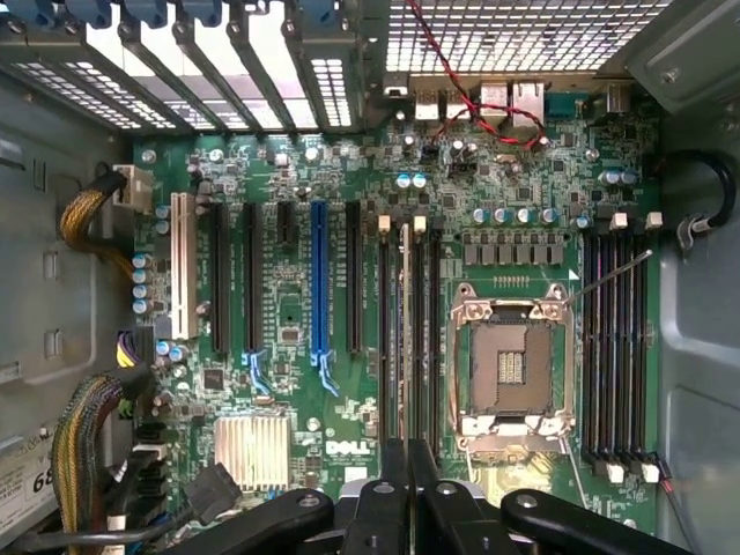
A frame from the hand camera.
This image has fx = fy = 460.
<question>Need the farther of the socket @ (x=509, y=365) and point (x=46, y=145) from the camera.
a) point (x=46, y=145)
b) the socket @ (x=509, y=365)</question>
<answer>b)</answer>
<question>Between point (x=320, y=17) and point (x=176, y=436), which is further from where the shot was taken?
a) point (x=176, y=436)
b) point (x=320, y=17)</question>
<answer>a)</answer>
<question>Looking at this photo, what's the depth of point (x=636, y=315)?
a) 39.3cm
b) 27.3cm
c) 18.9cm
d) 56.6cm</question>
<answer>b)</answer>
